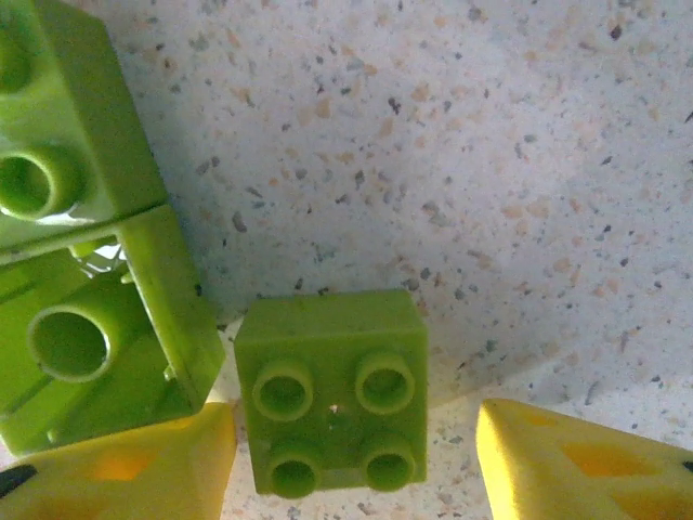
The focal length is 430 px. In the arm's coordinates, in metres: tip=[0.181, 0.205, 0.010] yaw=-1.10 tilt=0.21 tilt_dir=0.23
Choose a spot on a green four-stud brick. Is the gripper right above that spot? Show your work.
Green four-stud brick: pixel (330, 405)
Where the gripper would land: (354, 421)
Gap right in the picture ≈ -0.005 m
Gap up in the picture ≈ 0.015 m
Picture right, in the arm's axes = (cos(yaw), sin(yaw)) = (cos(-1.10), sin(-1.10)) = (0.454, -0.891)
Picture up, in the arm's axes = (-sin(yaw), cos(yaw)) = (0.891, 0.454)
Move = gap right × picture right + gap up × picture up = -0.005 × (0.454, -0.891) + 0.015 × (0.891, 0.454) = (0.011, 0.011) m
Target = tip + move = (0.181, 0.205) + (0.011, 0.011) = (0.192, 0.216) m
Distance to move = √(0.011² + 0.011²) = 0.016 m
Lined up (within 0.02 m)? 0.016 < 0.02, so yes
